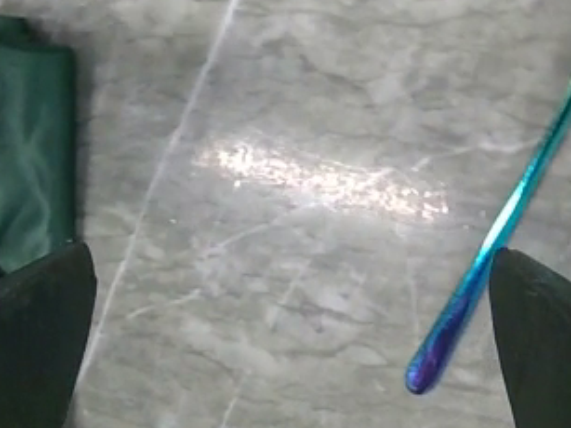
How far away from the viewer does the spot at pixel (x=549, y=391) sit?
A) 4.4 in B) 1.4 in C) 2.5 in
A
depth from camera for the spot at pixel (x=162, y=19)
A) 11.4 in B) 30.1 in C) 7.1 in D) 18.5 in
A
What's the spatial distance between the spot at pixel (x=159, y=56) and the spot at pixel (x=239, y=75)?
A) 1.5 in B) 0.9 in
A
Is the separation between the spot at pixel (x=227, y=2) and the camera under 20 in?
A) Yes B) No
A
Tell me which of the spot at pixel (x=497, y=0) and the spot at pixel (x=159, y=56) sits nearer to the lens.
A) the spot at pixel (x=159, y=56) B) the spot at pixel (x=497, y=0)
B
